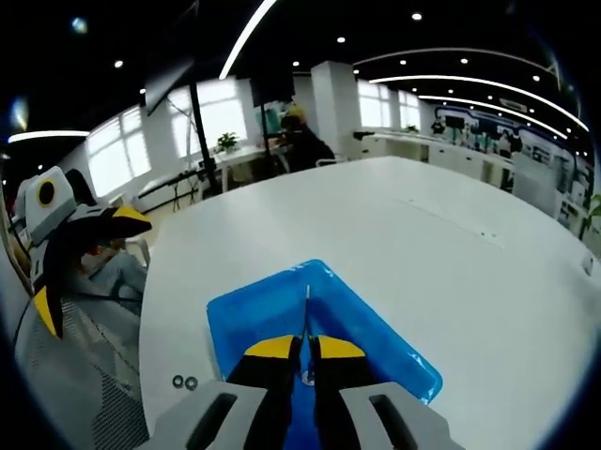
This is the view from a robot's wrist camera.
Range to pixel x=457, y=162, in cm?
roughly 171.5cm
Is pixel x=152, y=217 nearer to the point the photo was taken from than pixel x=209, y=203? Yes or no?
no
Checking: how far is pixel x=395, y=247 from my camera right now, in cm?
roughly 28.7cm
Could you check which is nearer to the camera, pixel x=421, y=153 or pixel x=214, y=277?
pixel x=214, y=277
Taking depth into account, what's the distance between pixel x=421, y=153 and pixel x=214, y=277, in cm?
roughly 384.9cm
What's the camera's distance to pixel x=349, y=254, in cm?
roughly 28.9cm
